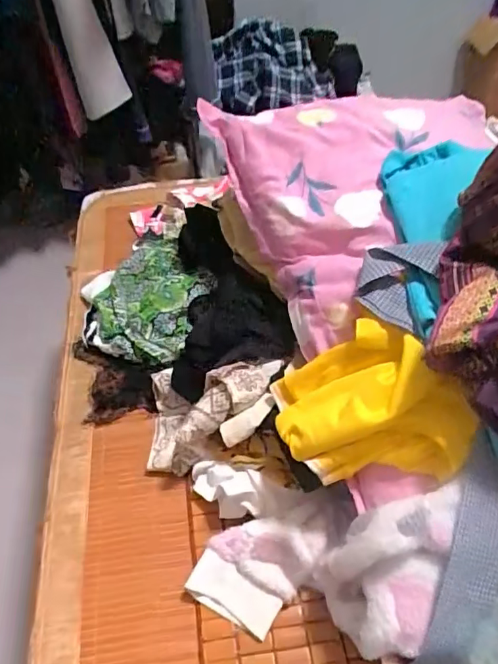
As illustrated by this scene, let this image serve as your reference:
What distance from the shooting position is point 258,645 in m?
0.519

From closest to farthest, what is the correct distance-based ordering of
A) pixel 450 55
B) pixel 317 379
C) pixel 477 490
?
pixel 477 490
pixel 317 379
pixel 450 55

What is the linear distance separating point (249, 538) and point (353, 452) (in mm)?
160

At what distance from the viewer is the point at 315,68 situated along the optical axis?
1.643 meters

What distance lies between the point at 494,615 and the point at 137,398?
0.479m

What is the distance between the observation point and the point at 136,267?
0.776m

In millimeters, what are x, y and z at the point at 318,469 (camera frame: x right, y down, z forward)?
(66, 130, 489)

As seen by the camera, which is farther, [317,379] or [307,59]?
[307,59]

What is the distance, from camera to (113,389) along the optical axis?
28.18 inches

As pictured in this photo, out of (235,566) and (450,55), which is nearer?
(235,566)

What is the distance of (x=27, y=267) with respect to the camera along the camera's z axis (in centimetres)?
162.3

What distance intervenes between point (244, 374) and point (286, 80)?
130.4cm

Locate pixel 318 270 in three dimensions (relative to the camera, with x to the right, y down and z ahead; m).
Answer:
(0.077, -0.068, 0.576)

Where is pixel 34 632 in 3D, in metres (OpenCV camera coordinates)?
(-0.224, 0.313, 0.539)

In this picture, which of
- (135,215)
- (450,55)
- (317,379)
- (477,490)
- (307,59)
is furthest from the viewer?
(450,55)

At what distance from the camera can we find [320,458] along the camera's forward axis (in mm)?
485

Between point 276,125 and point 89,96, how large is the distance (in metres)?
0.832

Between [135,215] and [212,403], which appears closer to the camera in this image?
[212,403]

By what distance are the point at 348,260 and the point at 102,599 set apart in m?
0.450

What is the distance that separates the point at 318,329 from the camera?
1.856 feet

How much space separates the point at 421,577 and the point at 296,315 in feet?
0.947

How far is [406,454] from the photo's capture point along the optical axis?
0.469m

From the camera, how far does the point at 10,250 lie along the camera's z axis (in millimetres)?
1598
